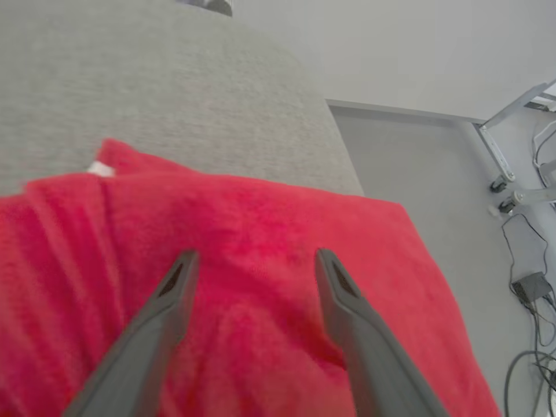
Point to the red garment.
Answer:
[256, 215]

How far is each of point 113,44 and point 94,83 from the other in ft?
0.163

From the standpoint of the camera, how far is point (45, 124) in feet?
0.496

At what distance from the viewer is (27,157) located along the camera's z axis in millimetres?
138

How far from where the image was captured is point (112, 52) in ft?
0.666

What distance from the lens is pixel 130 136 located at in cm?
17.3

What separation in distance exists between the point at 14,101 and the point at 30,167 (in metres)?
0.051

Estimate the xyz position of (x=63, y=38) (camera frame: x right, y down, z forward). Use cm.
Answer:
(-15.7, -12.6, 19.0)

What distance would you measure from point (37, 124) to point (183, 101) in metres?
0.095

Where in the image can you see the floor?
(418,156)

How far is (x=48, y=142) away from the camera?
14.7 cm

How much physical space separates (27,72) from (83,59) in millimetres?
38

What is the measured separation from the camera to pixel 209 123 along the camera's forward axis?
0.206 metres

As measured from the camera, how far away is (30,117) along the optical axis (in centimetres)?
14.9

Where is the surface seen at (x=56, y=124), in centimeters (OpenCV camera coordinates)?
(-13.1, -5.0, 15.4)

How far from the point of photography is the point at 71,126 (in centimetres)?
15.8
